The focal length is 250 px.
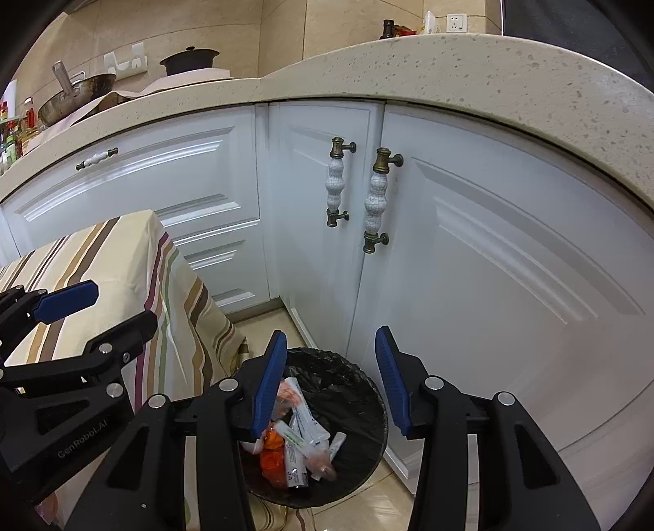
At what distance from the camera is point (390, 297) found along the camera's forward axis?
308mm

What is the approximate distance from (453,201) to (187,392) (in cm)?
36.6

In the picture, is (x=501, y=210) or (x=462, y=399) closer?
(x=462, y=399)

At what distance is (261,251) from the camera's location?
2.408ft

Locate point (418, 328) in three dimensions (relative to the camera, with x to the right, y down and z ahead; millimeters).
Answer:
(102, 63, 273)

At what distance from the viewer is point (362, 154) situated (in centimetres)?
26.2

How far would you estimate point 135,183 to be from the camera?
0.421 m

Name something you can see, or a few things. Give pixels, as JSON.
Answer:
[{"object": "speckled counter", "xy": [491, 70]}, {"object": "floor", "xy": [267, 329]}]

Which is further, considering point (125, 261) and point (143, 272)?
point (143, 272)

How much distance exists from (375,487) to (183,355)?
1.879 ft

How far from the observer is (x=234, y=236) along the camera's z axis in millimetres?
654

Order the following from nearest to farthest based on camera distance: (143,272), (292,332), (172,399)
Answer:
(172,399) → (143,272) → (292,332)

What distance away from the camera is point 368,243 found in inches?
10.79

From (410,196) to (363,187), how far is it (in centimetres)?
7.0

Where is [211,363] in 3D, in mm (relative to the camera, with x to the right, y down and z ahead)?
(-209, 158, 390)

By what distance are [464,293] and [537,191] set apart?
0.114 meters

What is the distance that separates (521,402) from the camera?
0.513 feet

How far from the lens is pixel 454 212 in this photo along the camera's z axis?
19.1cm
